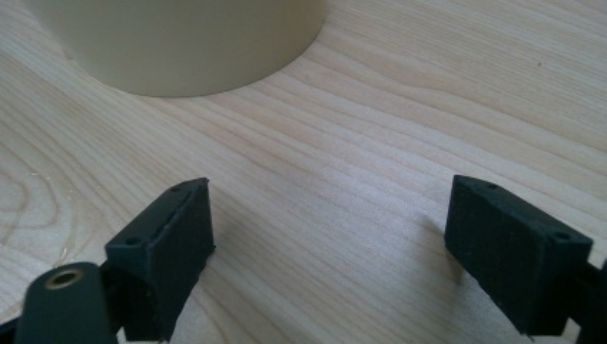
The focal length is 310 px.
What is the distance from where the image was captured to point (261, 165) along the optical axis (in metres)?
0.116

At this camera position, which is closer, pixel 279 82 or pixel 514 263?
pixel 514 263

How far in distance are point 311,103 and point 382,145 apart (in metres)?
0.034

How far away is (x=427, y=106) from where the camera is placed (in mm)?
128

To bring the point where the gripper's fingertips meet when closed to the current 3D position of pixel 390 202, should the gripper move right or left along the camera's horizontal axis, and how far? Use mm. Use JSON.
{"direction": "right", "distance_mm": 21}

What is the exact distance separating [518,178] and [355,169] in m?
0.059

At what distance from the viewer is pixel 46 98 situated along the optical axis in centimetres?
13.2

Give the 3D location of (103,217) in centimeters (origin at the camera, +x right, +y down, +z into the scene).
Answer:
(-6.8, 1.6, 10.6)

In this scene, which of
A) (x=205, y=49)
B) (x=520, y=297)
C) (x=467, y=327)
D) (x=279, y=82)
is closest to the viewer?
(x=520, y=297)

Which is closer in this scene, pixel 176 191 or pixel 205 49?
pixel 176 191

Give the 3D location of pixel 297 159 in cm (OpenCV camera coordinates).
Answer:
(-0.2, -0.4, 11.7)

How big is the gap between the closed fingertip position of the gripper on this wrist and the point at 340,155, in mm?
15

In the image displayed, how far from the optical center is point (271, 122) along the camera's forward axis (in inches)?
4.92

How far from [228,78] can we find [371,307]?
0.328 feet

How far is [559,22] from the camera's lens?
0.505 feet

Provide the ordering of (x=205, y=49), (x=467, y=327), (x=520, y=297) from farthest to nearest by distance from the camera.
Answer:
1. (x=205, y=49)
2. (x=467, y=327)
3. (x=520, y=297)

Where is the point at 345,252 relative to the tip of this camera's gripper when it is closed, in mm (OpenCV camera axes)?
(5, 19, -13)

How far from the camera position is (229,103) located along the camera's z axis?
0.427 ft

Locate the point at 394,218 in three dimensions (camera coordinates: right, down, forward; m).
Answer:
(0.031, 0.016, 0.105)

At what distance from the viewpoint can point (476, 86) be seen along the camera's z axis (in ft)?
0.439

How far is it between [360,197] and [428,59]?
7.8cm

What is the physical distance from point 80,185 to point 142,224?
0.230ft

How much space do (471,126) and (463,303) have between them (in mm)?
68

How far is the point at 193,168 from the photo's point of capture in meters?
0.115

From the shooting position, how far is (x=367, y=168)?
0.115m

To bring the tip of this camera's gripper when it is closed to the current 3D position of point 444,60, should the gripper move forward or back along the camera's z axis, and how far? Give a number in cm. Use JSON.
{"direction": "forward", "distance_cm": 2.9}
